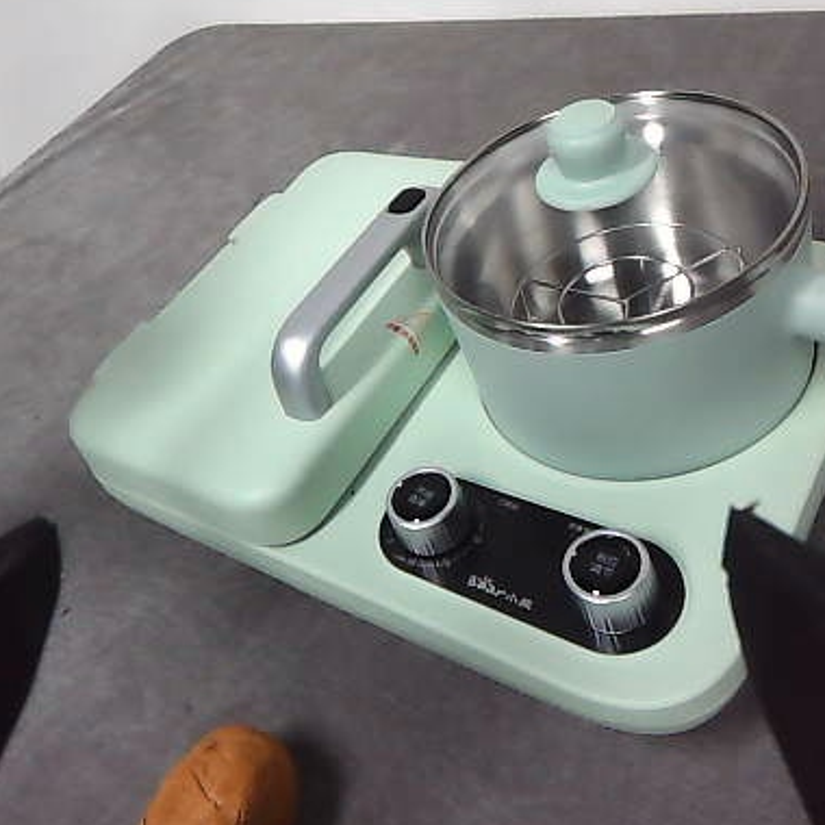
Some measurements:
Q1. If you're looking at the small steamer at x=656, y=346 in the image and want to look at the potato at x=220, y=784 next, which way do you shift your gaze, right or left?
A1. Left.

Q2. Cutting the photo along a vertical line between the potato at x=220, y=784 and the lid at x=617, y=216, which half, right or left, would the lid at x=617, y=216 end up in?
A2. Right.

Q3. To push the lid at x=617, y=216 off the nearer of the photo's left and right edges, which side of it do I poke, left or right?
A3. Left.

Q4. If rows were numbered upward starting from the bottom edge, which of the small steamer at x=656, y=346 or the lid at x=617, y=216 would be in a higher-numbered row?
A4. The lid.

